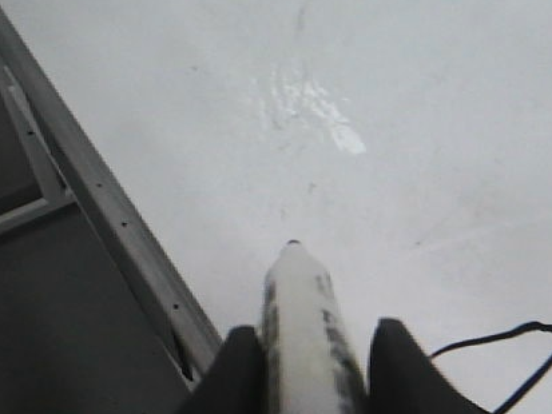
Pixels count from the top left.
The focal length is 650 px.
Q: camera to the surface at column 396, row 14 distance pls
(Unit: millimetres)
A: It's 299 mm away.
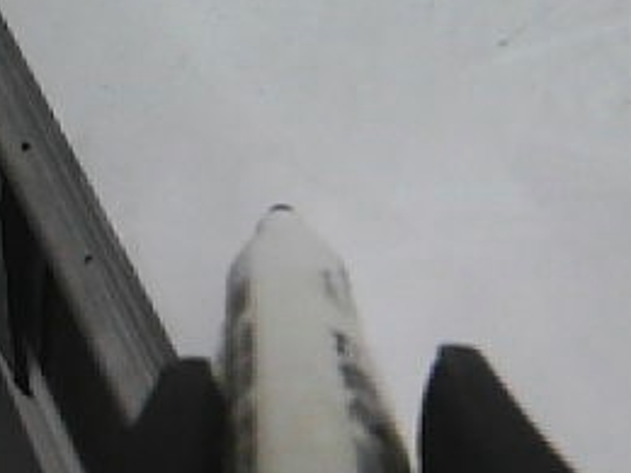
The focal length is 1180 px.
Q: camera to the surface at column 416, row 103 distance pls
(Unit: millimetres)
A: It's 279 mm away.
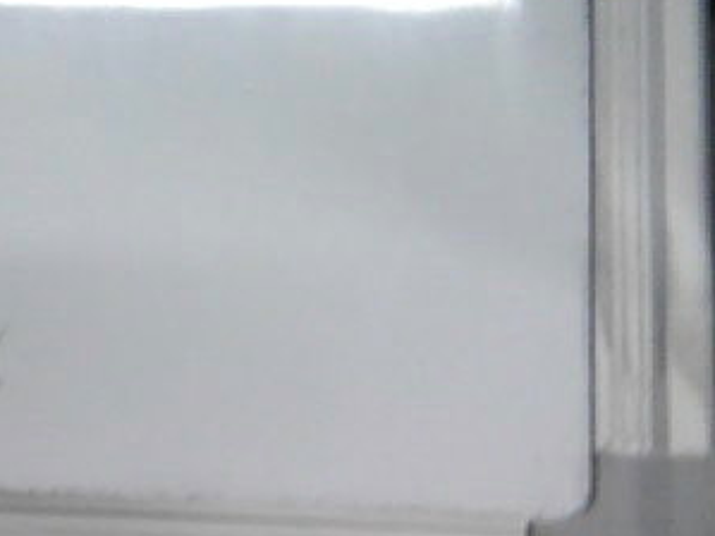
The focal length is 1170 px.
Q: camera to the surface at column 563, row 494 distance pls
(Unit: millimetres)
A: It's 206 mm away.
